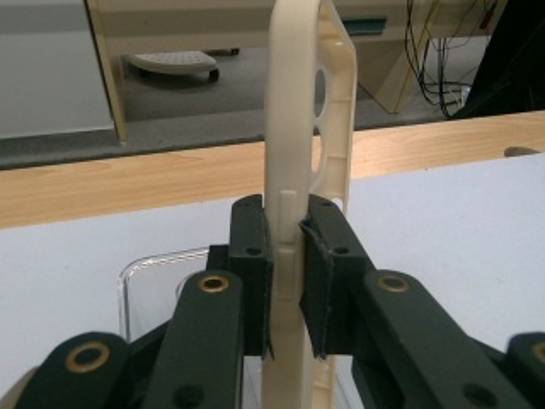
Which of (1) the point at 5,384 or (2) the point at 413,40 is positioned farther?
(2) the point at 413,40

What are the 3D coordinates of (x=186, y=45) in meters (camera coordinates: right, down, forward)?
(-0.292, -0.537, 1.223)

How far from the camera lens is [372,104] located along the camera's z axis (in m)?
1.751

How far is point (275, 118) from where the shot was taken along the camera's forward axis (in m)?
0.086

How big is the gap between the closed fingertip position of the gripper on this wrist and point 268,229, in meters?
0.018

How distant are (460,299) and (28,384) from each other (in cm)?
24.8

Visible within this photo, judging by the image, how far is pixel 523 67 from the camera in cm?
126.3

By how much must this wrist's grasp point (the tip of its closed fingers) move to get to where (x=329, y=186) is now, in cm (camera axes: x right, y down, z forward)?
(2.1, -1.4, 3.5)

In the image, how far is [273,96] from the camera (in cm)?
8.5

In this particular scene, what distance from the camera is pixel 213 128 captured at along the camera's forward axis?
58.48 inches

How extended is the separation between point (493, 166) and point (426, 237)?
0.130 meters

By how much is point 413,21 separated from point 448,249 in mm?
1389

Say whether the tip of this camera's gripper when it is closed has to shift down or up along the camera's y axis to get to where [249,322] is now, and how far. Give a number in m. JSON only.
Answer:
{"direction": "down", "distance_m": 0.019}

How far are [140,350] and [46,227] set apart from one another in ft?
0.744

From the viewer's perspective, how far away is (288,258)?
0.097 metres

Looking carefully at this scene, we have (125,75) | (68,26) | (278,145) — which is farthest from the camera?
(125,75)

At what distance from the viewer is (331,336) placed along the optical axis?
0.082 meters

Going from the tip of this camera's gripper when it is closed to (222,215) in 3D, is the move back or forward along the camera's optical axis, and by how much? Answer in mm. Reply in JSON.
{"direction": "forward", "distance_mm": 160}

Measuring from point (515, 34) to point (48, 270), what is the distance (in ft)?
4.858

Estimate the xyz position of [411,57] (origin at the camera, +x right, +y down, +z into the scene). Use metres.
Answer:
(0.550, -0.588, 1.512)

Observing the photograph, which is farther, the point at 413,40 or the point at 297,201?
the point at 413,40

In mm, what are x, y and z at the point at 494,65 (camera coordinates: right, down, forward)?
(756, -475, 1314)

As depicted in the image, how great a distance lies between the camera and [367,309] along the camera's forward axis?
0.236ft

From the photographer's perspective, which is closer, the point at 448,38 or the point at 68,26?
the point at 68,26

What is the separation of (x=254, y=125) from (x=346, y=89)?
4.634 ft

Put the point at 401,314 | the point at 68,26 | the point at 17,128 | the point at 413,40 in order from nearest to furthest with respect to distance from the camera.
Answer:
the point at 401,314 < the point at 68,26 < the point at 17,128 < the point at 413,40

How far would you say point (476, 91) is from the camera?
1401 millimetres
